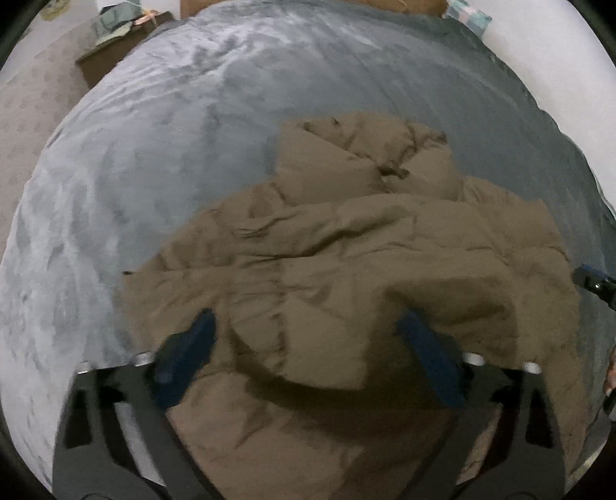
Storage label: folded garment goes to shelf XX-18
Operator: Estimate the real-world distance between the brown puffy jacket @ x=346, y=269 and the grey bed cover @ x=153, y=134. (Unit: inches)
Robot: 14.9
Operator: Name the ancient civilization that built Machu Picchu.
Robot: The Inca
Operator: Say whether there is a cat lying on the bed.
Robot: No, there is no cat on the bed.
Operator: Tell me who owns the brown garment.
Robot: The photo can't show that.
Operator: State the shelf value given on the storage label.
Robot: The shelf given on the label is XX-18.
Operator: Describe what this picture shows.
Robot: A brown garment is spread out on a grey-covered bed, with the dark jaws of a gripper in the foreground.
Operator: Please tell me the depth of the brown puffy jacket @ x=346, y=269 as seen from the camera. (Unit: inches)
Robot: 6.0
